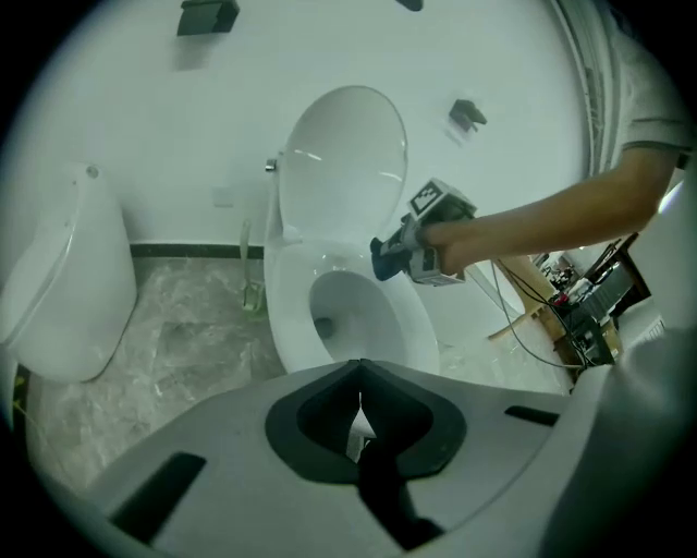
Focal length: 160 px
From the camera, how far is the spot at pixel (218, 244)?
I'd estimate 27.3in.
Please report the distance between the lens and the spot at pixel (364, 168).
Close to 15.4in.
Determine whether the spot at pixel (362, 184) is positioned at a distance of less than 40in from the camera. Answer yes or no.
yes
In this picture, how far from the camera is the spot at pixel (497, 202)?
I'd say 41.4in.
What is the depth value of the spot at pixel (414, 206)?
That's 9.7in.
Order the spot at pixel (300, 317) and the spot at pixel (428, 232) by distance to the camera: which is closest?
The spot at pixel (428, 232), it seems.
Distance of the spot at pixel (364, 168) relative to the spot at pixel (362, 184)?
Roughly 1.8in in a straight line.
